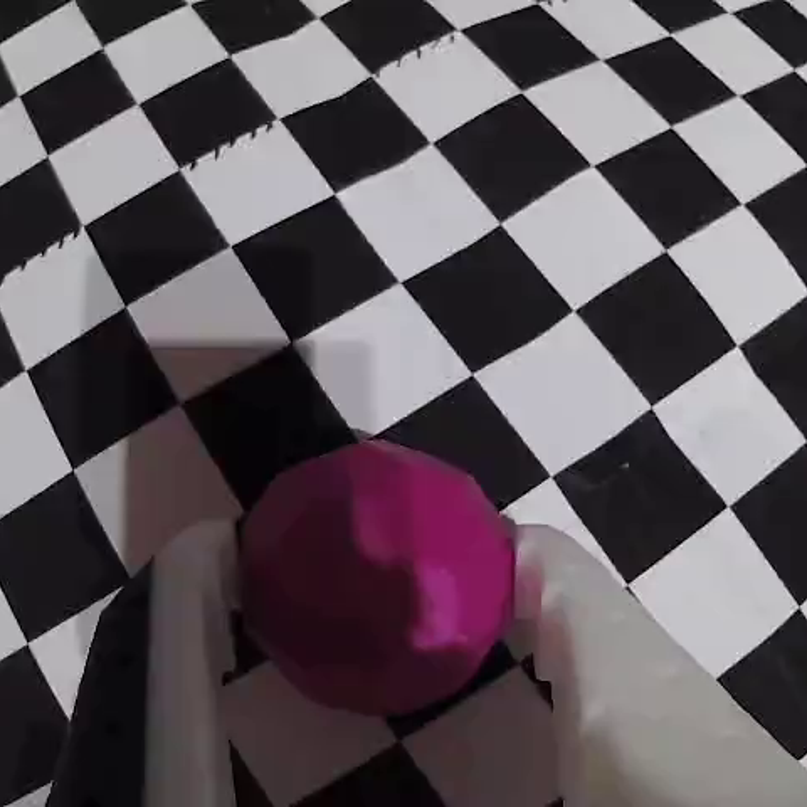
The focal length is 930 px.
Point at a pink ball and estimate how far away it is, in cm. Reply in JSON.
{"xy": [377, 570], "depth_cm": 10.9}
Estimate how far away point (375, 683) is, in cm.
11.1
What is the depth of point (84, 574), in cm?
12.8
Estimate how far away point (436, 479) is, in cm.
11.8
